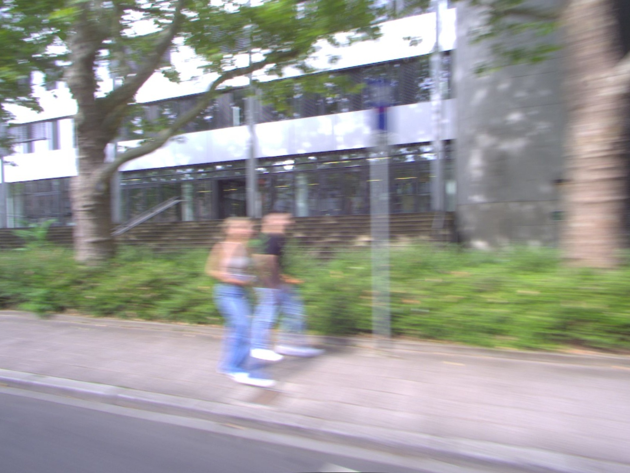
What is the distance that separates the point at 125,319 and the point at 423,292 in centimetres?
490

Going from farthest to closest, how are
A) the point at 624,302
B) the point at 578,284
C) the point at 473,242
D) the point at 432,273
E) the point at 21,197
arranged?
the point at 21,197 → the point at 473,242 → the point at 432,273 → the point at 578,284 → the point at 624,302

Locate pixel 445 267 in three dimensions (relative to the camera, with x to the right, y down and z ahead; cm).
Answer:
(216, 48, 623)

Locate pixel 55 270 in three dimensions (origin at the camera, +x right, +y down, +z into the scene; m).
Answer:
(-4.82, 0.62, 7.53)

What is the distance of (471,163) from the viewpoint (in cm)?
1219

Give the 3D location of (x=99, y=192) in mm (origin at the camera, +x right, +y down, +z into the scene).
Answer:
(-4215, -838, 7929)

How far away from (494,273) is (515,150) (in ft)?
25.7

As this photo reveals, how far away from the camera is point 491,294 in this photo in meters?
4.95

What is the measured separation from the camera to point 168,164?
22.9 meters

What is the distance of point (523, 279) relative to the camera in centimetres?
507

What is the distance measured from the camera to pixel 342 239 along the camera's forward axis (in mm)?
12656

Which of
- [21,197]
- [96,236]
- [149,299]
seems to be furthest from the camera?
[21,197]

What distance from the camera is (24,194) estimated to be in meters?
28.2

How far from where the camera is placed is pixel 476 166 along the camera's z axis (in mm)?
12017

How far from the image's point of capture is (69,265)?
759cm

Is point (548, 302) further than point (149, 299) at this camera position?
No

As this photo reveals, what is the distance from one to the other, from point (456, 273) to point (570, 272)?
167 cm

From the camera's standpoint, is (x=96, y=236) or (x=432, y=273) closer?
(x=432, y=273)

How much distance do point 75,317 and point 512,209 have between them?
11.3 meters

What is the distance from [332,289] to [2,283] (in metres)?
6.40

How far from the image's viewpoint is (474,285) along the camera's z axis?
16.5ft

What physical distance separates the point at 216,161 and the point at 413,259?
17297mm

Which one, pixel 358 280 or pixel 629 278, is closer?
pixel 629 278
